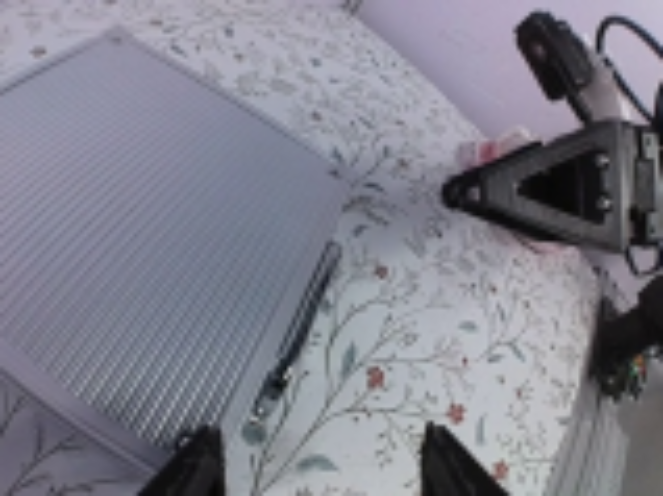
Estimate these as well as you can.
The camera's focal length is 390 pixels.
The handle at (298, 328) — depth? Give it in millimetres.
166
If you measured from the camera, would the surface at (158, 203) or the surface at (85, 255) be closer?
surface at (85, 255)
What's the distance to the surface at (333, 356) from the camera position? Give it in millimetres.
235
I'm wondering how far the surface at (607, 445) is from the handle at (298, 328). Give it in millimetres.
412
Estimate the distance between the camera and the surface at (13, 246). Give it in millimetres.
112
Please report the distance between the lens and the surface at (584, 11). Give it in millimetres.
476
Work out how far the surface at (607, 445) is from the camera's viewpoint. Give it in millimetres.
325
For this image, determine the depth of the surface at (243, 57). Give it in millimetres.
387
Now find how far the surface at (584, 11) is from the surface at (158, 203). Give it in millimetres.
707
